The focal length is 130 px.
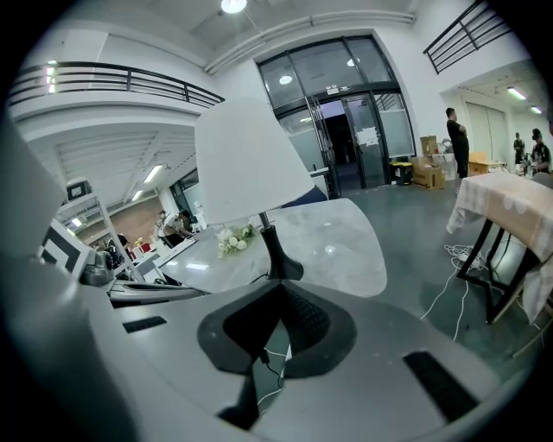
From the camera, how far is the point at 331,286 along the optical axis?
239 mm

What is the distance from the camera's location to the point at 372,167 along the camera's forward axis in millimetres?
2814

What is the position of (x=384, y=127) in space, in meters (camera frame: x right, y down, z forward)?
(2.553, -2.207, 2.335)

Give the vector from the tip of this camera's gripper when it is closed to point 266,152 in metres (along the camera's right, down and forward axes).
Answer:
(-0.011, -0.138, 0.055)

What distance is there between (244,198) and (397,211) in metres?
2.388

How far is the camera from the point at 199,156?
0.171 metres

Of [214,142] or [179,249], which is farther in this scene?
[179,249]

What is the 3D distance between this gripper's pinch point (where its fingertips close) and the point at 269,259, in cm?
30.0

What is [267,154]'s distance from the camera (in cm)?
16.2

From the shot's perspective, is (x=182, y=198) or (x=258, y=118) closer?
(x=258, y=118)

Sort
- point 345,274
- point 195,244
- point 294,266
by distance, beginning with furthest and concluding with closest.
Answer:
point 195,244
point 294,266
point 345,274

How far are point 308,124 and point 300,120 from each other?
25.1cm

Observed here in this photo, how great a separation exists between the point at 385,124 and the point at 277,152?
401.0 cm

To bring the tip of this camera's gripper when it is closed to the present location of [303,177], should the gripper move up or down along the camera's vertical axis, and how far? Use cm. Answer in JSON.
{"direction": "up", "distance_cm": 11.1}

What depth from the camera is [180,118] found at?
157.5cm

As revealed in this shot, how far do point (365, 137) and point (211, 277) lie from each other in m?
3.842

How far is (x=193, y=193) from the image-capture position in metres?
4.580

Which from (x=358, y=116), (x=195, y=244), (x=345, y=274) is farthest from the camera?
(x=358, y=116)

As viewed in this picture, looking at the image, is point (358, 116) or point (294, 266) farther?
point (358, 116)

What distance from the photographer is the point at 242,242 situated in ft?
1.633

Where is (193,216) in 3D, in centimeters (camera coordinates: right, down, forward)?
(-364.2, -2.3, 494.9)

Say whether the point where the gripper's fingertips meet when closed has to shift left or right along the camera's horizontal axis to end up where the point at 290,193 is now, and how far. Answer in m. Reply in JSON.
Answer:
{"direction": "right", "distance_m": 0.021}

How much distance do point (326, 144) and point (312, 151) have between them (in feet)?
1.253

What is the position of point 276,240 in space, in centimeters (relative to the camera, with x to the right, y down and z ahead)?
(-0.7, 5.1, 27.9)

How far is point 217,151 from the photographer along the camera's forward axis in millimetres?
156

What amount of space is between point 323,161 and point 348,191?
103.1 centimetres

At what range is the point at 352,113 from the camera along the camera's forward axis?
8.027 ft
